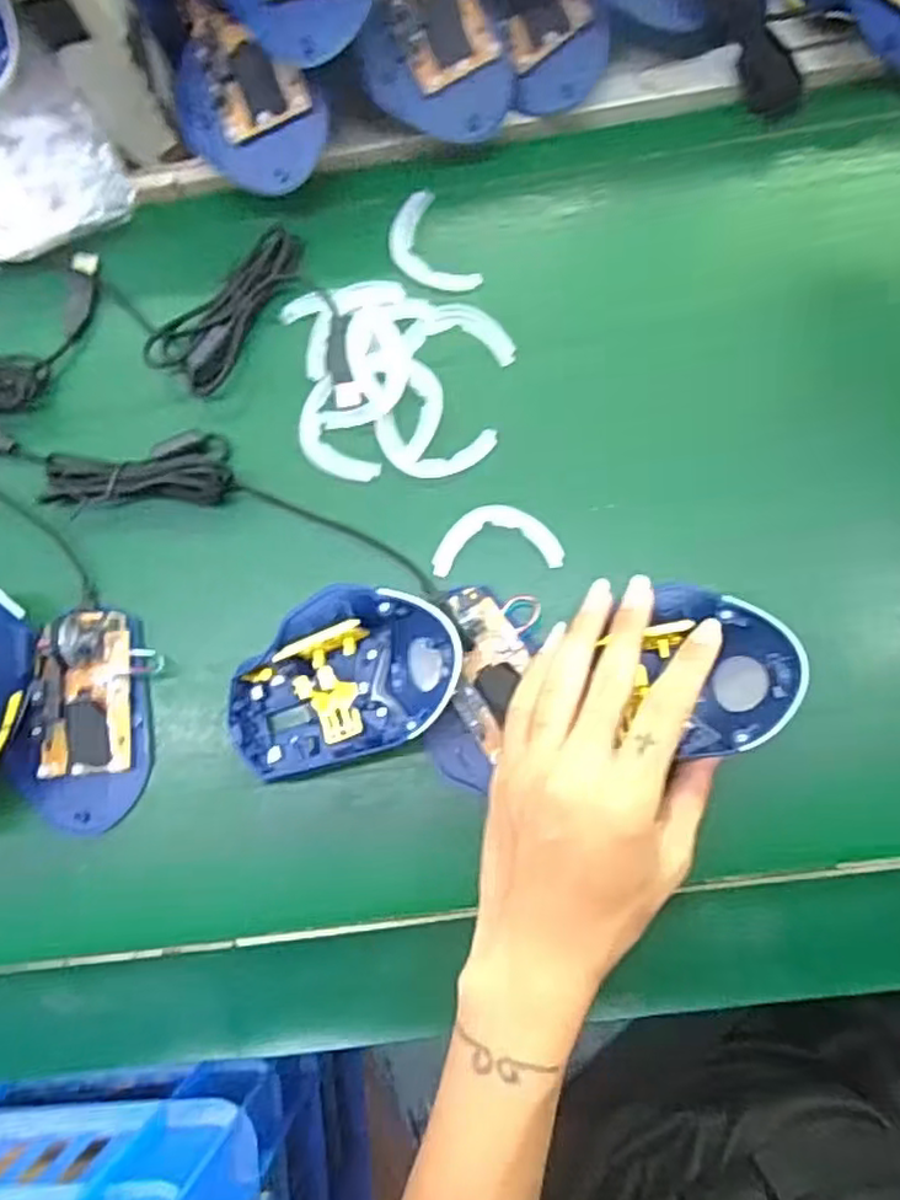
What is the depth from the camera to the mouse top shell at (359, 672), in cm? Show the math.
Edge pixels: (230, 682), (458, 682)
Actual size across the line of sight ≈ 10.7 cm
Size in pixels = 458 - 230 = 228 px
Focal length ≈ 780 px
Depth = focal length * actual size / size in pixels = 780 * 10.7 / 228 = 36.6 cm
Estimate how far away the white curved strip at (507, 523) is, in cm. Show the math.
Edge pixels: (431, 559), (563, 548)
Actual size across the line of sight ≈ 6.7 cm
Size in pixels = sqrt((563 - 431)^2 + (559 - 548)^2) = 132 px
Depth = focal length * actual size / size in pixels = 780 * 6.7 / 132 = 39.6 cm
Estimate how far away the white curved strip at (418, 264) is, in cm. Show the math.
Edge pixels: (410, 195), (469, 293)
Actual size across the line of sight ≈ 6.2 cm
Size in pixels = sqrt((469 - 410)^2 + (293 - 195)^2) = 114 px
Depth = focal length * actual size / size in pixels = 780 * 6.2 / 114 = 42.4 cm
